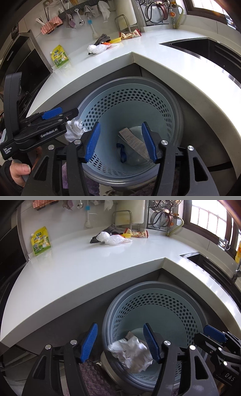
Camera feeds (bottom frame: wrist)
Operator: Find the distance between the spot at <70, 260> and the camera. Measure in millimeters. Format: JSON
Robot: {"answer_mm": 202}
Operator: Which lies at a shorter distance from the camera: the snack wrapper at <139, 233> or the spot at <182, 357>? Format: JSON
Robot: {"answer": "spot at <182, 357>"}
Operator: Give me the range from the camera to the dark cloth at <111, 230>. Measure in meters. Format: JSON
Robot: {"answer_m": 0.276}
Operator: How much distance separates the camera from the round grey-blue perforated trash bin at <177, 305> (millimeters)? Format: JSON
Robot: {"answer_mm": 253}
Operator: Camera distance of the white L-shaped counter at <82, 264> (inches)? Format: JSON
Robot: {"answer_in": 7.1}
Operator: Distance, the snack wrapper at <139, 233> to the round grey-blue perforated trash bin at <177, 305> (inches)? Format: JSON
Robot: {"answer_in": 15.0}
